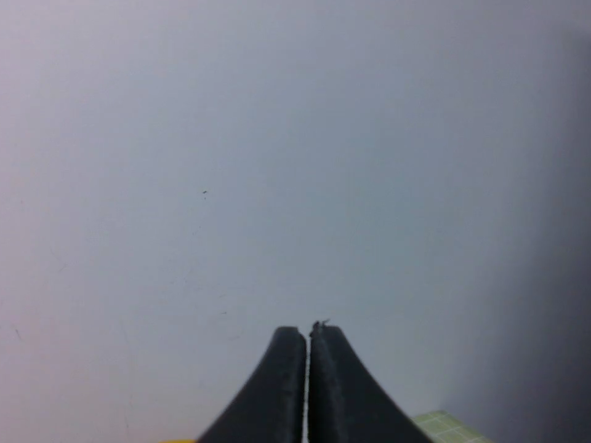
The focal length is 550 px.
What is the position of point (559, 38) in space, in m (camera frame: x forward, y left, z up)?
(0.897, -0.424, 0.294)

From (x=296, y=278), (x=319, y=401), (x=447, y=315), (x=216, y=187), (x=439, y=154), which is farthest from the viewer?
(x=447, y=315)

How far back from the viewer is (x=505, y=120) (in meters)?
0.886

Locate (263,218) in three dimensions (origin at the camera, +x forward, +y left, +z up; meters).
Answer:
(0.695, 0.040, 0.004)

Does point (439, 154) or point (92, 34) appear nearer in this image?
point (92, 34)

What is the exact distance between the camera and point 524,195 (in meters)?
0.947

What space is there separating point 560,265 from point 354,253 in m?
0.476

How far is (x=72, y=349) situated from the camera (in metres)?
0.614

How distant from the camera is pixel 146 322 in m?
0.652

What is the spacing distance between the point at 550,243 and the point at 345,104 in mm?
521

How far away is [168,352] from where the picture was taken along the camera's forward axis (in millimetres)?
680

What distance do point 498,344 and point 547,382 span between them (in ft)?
0.605

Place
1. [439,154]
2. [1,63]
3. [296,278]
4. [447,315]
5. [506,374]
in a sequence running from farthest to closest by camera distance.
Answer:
[506,374], [447,315], [439,154], [296,278], [1,63]

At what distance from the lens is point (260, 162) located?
67.4cm

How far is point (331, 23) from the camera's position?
0.695m

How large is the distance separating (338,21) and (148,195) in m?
0.322

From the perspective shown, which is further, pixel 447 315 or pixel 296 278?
pixel 447 315

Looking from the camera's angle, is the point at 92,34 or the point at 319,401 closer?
the point at 319,401

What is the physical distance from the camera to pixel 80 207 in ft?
1.884

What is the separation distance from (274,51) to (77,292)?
0.350m

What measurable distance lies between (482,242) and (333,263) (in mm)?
300

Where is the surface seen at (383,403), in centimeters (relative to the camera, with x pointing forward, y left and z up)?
(8.3, -1.3, -2.7)

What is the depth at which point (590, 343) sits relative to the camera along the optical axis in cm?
113.5
